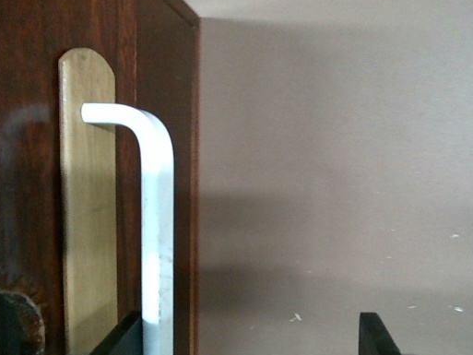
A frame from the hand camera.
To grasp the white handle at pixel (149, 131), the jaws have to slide left.
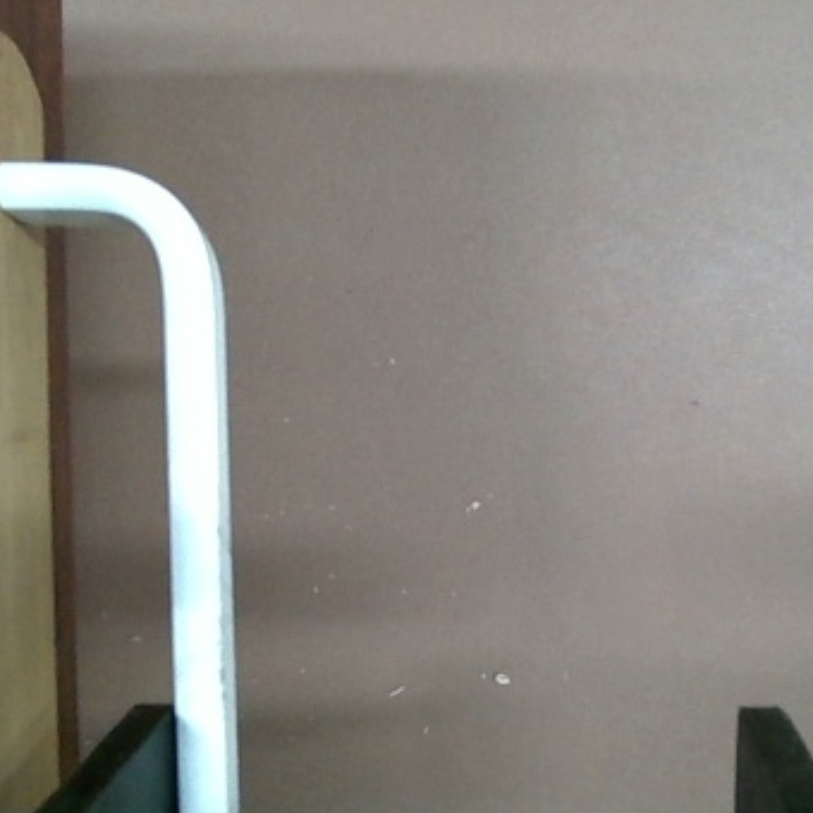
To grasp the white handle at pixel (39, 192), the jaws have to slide left.
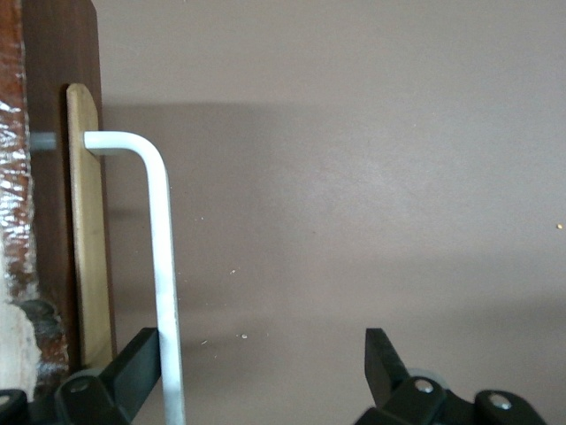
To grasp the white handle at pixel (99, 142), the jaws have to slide left.
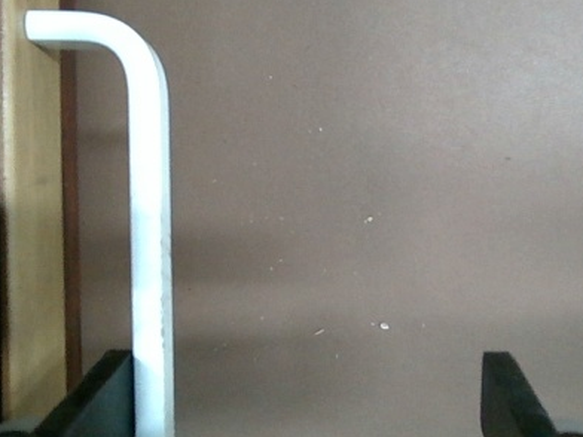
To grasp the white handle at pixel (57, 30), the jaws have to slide left.
